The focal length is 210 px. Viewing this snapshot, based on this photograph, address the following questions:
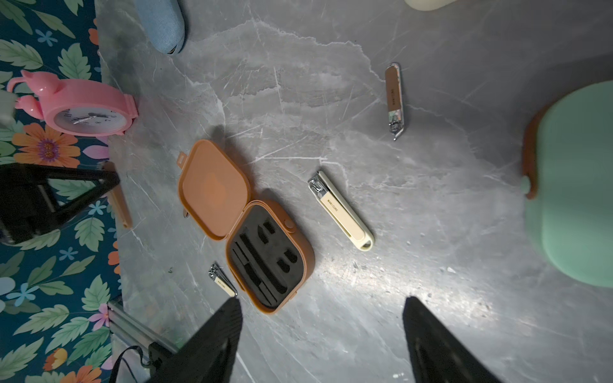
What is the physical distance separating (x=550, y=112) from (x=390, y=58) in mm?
113

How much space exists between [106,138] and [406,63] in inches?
26.58

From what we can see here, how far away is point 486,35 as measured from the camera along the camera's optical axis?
15.4cm

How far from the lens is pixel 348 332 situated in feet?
0.745

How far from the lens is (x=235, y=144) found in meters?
0.282

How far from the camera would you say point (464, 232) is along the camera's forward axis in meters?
0.171

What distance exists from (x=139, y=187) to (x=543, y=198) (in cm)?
55.5

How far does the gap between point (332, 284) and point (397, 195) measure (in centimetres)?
11.2

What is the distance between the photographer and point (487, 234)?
164 millimetres

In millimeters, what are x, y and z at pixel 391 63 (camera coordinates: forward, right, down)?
(185, 71, -101)

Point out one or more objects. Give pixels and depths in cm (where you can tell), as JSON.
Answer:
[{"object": "cream clipper", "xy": [341, 210], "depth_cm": 20.7}, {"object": "mint case", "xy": [577, 186]}]

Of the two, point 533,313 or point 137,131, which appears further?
point 137,131

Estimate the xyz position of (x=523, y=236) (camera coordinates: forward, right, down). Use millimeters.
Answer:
(154, 154, 32)

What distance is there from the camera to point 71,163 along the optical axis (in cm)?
48.9

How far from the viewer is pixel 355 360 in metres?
0.225

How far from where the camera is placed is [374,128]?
197mm

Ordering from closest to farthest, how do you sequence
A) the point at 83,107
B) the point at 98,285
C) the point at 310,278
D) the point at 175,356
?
the point at 175,356
the point at 310,278
the point at 83,107
the point at 98,285

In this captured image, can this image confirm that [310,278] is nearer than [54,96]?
Yes
